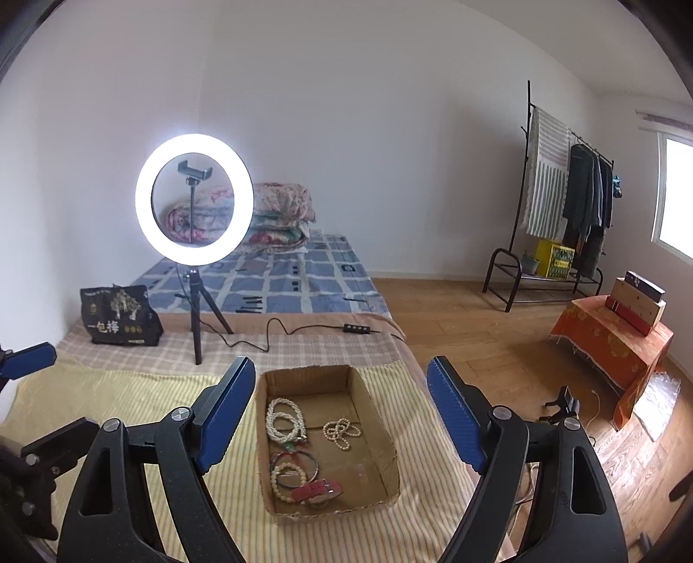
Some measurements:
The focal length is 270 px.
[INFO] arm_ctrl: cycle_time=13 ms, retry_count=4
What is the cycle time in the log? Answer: 13 ms
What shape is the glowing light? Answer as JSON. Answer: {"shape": "ring"}
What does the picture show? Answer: A bedroom seen from between robot gripper arms, with an open cardboard box of beaded jewelry on a bed, a lit ring light, and a clothes rack in the background.
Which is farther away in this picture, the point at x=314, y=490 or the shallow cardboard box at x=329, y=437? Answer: shallow cardboard box
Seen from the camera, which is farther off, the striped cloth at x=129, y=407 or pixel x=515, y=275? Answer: pixel x=515, y=275
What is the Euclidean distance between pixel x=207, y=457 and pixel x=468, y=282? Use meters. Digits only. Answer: 2.224
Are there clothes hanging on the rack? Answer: Yes, there are.
